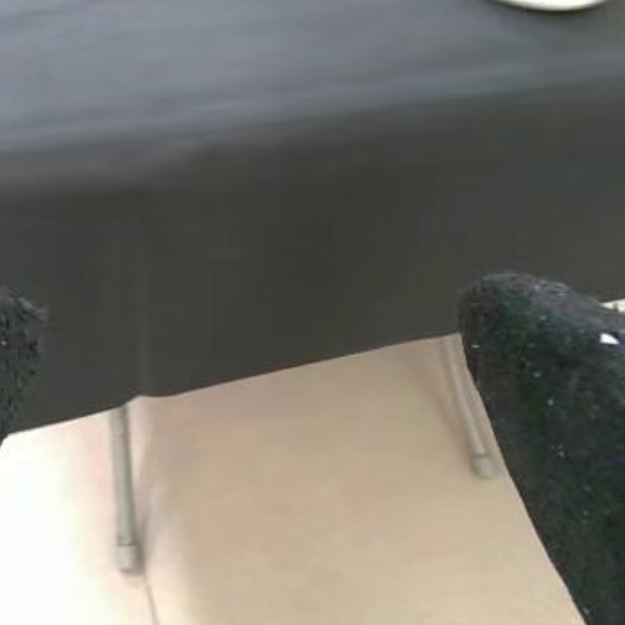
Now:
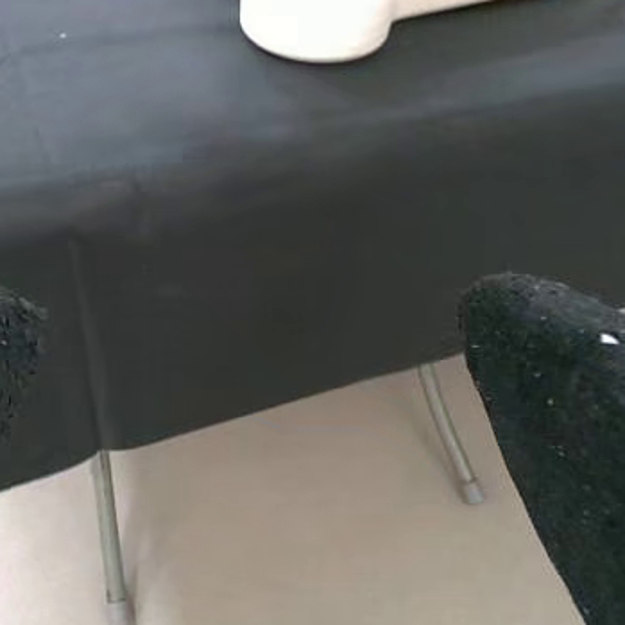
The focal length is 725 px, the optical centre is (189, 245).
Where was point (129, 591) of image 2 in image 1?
[139, 536]
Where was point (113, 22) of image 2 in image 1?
out of view
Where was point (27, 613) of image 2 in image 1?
[40, 548]
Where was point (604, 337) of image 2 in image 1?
on the gripper
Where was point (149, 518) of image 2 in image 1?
[163, 467]
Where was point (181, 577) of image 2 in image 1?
[191, 526]
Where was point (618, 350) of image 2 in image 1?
on the gripper
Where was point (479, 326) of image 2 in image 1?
on the gripper
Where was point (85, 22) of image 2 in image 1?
out of view
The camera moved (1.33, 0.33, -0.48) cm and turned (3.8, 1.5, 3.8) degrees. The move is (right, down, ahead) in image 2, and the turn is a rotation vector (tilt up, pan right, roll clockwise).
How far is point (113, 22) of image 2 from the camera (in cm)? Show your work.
Match in image 1: out of view, so can't triangulate
Depth by eye: about 26.9 cm
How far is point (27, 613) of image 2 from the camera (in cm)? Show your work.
Match in image 1: (40, 548)
Lens distortion: small
Without the rotation = (40, 548) rotated by (-3.8, -1.5, -3.8) degrees = (38, 618)
Disparity in x = 38 - 27 = 11 px
Pixels from centre = 38 - 189 = -151 px
Depth = (focal length * move right - pixels from centre * move ahead) / disparity = (725 * 1.33 - (-151) * (-0.48)) / 11 = (964.25 - 72.48) / 11 = 891.77 / 11 = 81.1 cm
